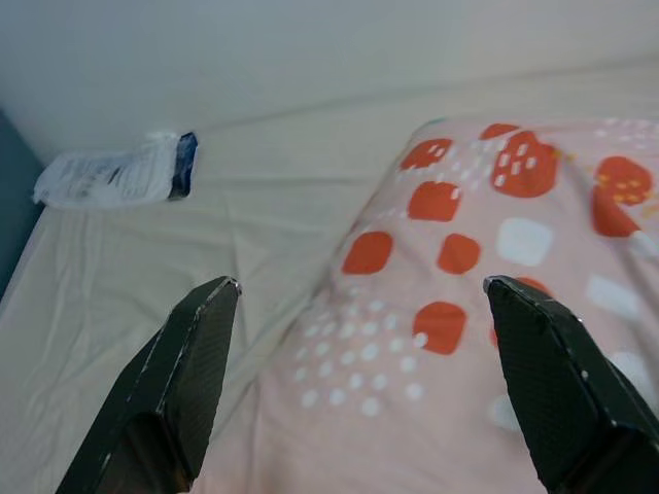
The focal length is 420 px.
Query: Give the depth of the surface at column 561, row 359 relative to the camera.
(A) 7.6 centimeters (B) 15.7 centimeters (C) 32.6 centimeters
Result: A
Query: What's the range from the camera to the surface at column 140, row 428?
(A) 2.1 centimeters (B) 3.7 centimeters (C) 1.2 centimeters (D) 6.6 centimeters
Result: D
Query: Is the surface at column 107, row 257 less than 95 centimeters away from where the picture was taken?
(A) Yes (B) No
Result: A
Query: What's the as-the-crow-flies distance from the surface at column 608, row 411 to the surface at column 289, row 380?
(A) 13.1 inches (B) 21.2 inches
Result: A
